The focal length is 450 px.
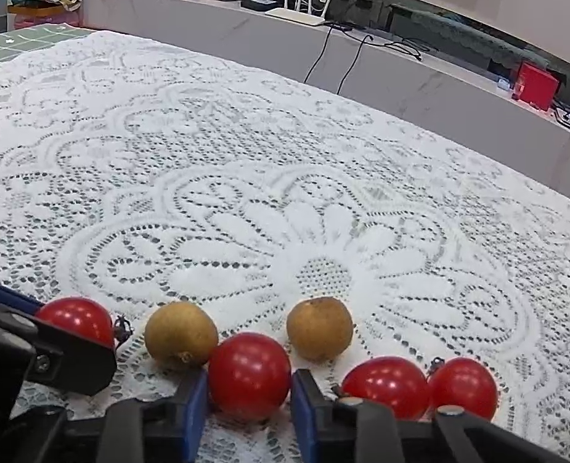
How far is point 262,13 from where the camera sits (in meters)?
1.539

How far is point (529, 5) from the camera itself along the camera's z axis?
1.326 meters

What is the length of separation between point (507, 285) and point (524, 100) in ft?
4.478

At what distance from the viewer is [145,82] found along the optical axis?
0.427 m

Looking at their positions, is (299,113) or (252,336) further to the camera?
(299,113)

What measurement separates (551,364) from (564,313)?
0.188 ft

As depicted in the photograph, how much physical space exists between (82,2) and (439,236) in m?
2.094

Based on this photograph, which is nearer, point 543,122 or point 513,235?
point 513,235

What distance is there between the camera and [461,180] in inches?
14.99

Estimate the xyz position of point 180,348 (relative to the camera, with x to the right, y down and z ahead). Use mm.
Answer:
(-36, 41, 156)

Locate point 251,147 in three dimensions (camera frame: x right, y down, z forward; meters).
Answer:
(-0.025, -0.063, 0.343)

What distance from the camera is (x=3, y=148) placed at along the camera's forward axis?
0.278 m

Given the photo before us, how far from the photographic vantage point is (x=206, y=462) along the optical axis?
14.1 centimetres

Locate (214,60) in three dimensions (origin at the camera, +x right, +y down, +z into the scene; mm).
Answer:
(-82, -208, 530)

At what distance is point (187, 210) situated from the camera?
0.845ft

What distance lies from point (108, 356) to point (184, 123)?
253 mm

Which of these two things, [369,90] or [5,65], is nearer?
[5,65]

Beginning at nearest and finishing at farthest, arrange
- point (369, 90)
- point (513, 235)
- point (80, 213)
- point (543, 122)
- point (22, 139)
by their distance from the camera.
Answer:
point (80, 213) → point (22, 139) → point (513, 235) → point (543, 122) → point (369, 90)

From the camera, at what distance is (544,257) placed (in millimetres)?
308

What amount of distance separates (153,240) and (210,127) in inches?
6.15

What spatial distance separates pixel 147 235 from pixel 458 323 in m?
0.168

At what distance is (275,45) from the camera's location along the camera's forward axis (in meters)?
1.543

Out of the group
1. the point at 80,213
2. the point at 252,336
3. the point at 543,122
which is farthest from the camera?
the point at 543,122
